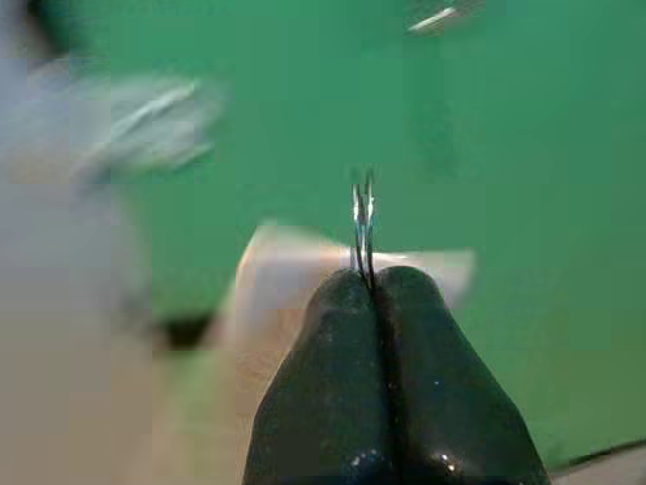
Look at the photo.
Prompt: How far off is the point at (x=319, y=421) from whoever took this picture?
Response: 2.3 inches

Prompt: Can you tell if the point at (x=495, y=389) is more than 6 inches away from the camera?
Response: nope

Prompt: depth of the point at (x=326, y=339)
Response: 2.7 inches

